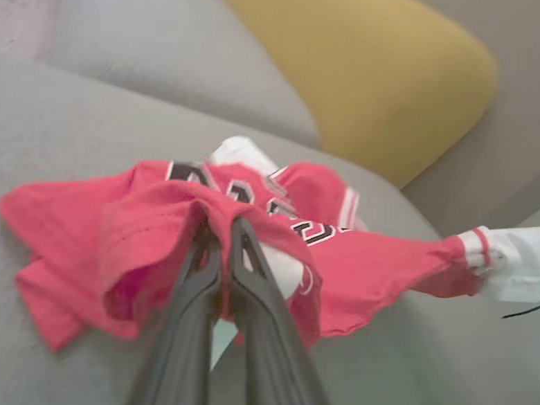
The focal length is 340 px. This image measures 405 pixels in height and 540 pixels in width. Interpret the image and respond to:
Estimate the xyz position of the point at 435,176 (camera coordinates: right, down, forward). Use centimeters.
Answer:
(44.4, -7.0, 98.2)

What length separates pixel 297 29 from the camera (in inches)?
39.83

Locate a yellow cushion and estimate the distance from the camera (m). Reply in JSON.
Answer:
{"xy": [367, 54], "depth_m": 0.827}

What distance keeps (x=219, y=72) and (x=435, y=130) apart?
582mm

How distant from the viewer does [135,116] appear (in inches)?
12.94

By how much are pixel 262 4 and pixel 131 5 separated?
651 mm

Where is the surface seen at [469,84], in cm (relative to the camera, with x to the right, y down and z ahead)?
(45.6, -27.3, 83.3)

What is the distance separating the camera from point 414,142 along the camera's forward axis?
90.6 cm

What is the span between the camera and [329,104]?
885mm

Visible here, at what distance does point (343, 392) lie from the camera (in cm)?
25.0

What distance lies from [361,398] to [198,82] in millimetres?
532

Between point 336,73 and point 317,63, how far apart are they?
7.9 centimetres

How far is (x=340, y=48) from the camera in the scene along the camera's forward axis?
34.86 inches

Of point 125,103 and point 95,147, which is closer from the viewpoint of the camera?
point 95,147

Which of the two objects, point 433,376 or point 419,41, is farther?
point 419,41

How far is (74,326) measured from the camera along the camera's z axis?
163 mm

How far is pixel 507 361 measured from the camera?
0.431 meters

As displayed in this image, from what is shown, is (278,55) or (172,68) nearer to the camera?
(172,68)
